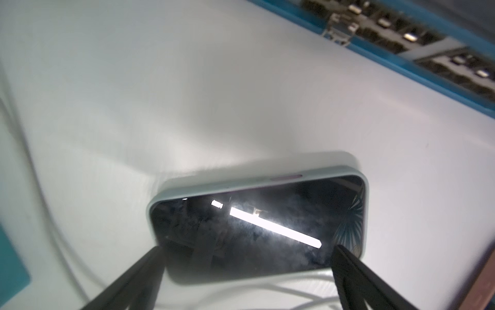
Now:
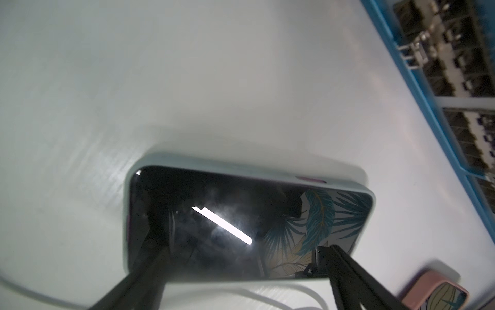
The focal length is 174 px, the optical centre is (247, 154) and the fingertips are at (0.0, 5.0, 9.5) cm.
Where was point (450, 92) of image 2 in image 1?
[402, 47]
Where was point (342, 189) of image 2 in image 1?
[320, 178]
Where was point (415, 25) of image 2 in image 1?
[324, 12]
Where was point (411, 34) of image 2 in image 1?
[327, 19]
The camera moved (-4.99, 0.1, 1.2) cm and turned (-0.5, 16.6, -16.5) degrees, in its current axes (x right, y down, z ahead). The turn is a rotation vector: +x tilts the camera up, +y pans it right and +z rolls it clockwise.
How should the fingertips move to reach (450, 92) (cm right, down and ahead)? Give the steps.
Match in image 1: (402, 47)
Lens distortion: small
With the camera's turn undone = (402, 47) rotated by (0.5, -16.6, 16.5) degrees = (347, 99)
Shift in x = 347 - 450 = -103 px
Pixels from centre = 347 - 247 = 100 px
Depth = (focal length × move right - pixels from centre × move ahead) / shift = (174 × (-4.99) - 100 × 1.2) / (-103) = (-868.26 - 120) / (-103) = -988.26 / (-103) = 9.6 cm
Right of the camera ≈ 11.3 cm
Down from the camera ≈ -3.2 cm
From the fingertips = (right, down, depth) - fingertips = (11.3, -3.2, 9.6) - (0.0, 5.0, 9.5) = (11.3, -8.2, 0.1) cm
Between the fingers? no
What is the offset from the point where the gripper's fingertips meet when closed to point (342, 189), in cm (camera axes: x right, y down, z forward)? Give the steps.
Match in image 1: (320, 178)
Lens distortion: small
With the camera's turn undone = (320, 178) rotated by (0.5, -16.6, 16.5) degrees = (258, 186)
Shift in x = 258 - 342 = -84 px
Pixels from centre = 258 - 247 = 11 px
Depth = (focal length × move right - pixels from centre × move ahead) / shift = (174 × (-4.99) - 11 × 1.2) / (-84) = (-868.26 - 13.2) / (-84) = -881.46 / (-84) = 10.5 cm
Right of the camera = (x - centre x) × depth / focal length = (342 - 247) × 10.5 / 174 = 5.7 cm
Down from the camera = (y - centre y) × depth / focal length = (189 - 154) × 10.5 / 174 = 2.1 cm
From the fingertips = (right, down, depth) - fingertips = (5.7, 2.1, 10.5) - (0.0, 5.0, 9.5) = (5.7, -2.9, 1.0) cm
Between the fingers? no
